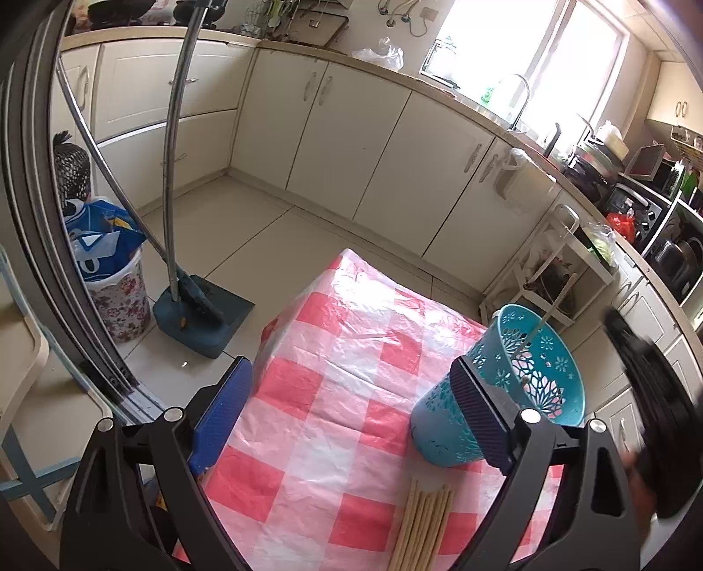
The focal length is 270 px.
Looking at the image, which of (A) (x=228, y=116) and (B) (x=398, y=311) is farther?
(A) (x=228, y=116)

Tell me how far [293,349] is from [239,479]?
0.152 m

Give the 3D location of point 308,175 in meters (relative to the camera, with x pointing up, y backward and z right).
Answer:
(0.523, -1.198, -0.194)

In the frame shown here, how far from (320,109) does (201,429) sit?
1.225m

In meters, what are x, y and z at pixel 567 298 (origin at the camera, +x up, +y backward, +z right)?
(-0.058, -0.950, 0.998)

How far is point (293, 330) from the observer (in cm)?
30.4

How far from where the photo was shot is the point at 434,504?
0.208 m

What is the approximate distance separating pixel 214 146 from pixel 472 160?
116.7 cm

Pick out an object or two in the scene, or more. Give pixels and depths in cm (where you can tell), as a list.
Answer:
- red-and-white checked tablecloth (343, 395): 27.1 cm
- floral bin (114, 281)
- teal perforated holder (441, 426): 22.3 cm

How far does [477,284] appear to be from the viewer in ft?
4.136

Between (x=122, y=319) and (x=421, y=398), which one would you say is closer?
(x=421, y=398)

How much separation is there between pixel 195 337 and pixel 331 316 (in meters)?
0.472

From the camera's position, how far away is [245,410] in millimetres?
219

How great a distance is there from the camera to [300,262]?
1.069m

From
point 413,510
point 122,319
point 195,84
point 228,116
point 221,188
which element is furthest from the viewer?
point 221,188

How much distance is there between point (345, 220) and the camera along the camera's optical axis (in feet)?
4.235

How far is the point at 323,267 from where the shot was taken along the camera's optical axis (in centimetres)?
109.8

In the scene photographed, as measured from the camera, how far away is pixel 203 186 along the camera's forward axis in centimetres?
119.4
